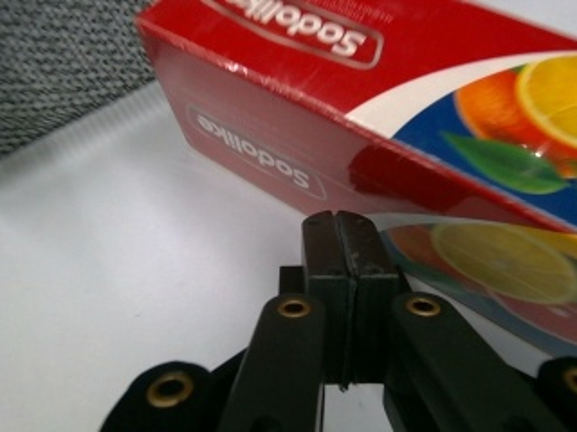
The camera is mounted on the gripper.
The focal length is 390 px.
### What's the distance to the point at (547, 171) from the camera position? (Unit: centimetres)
7.5 cm

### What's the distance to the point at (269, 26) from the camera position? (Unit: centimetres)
9.7 cm

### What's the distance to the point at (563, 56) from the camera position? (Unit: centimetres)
8.7 cm

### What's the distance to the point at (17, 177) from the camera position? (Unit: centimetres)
14.7 cm

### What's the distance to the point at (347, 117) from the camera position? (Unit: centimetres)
8.4 cm

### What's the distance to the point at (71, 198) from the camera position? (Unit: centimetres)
14.1 cm

